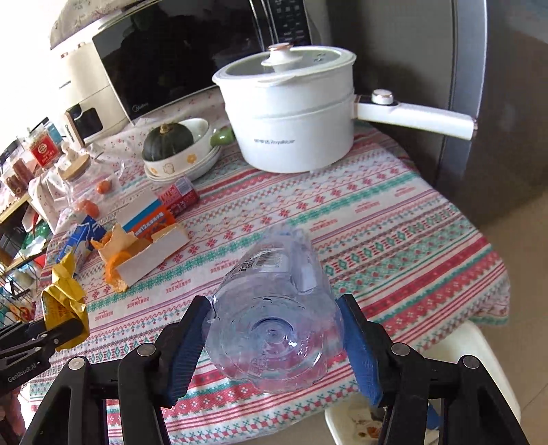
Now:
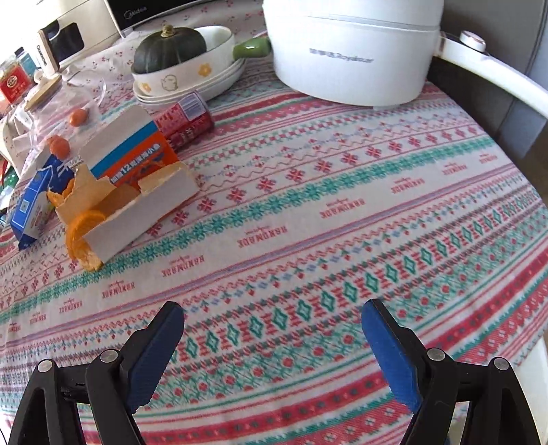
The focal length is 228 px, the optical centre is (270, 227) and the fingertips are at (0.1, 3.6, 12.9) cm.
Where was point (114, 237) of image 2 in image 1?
[137, 269]
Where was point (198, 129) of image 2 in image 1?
[188, 201]
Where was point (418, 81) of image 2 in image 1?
[341, 143]
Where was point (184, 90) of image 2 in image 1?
[178, 173]
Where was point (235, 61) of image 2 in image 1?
[212, 148]
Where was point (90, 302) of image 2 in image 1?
[118, 311]
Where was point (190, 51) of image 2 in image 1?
[181, 143]
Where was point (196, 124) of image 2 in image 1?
[187, 198]
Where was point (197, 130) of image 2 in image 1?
[187, 202]
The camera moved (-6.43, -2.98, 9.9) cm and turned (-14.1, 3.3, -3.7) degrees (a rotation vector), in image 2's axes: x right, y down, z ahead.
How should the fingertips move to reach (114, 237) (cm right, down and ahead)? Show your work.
Same point in image 1: (137, 269)
Lens distortion: too large to triangulate
Depth: about 16.8 cm
Right of the camera: about -13.9 cm
Down from the camera: about 0.8 cm
From the fingertips = (right, down, depth) - fingertips = (-13.9, 0.8, 16.8) - (0.1, 3.6, 12.9) = (-14.0, -2.8, 3.9) cm
Would the fingertips close on that exact spot? no
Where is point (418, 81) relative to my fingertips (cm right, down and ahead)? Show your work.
Same point in image 1: (341, 143)
Lens distortion: too large to triangulate
Depth: about 16.8 cm
Right of the camera: about 15.8 cm
Down from the camera: about -15.7 cm
From the fingertips = (right, down, depth) - fingertips = (15.8, -15.7, 16.8) - (0.1, 3.6, 12.9) = (15.7, -19.3, 3.9) cm
Would the fingertips close on that exact spot? no
